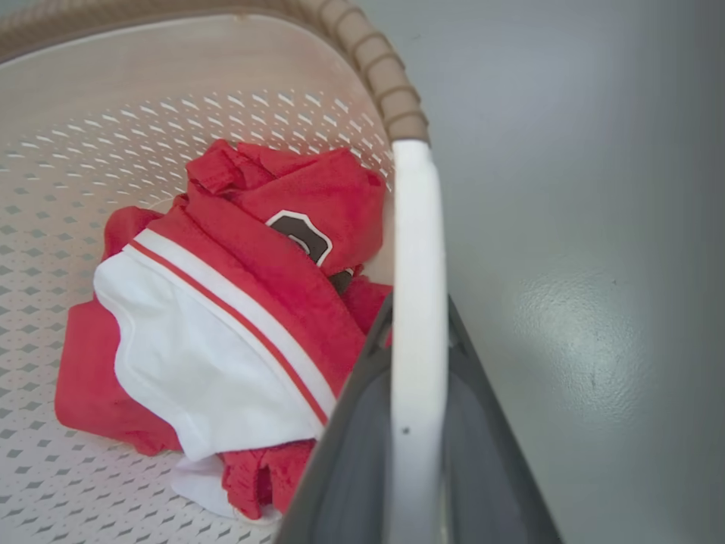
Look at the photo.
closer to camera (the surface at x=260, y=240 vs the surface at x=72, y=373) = surface at x=260, y=240
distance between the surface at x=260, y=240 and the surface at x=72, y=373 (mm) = 150
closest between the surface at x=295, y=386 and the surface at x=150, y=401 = surface at x=295, y=386
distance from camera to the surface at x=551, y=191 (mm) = 214
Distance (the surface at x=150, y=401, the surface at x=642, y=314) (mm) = 280
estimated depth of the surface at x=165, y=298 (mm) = 201
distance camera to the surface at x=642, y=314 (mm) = 196
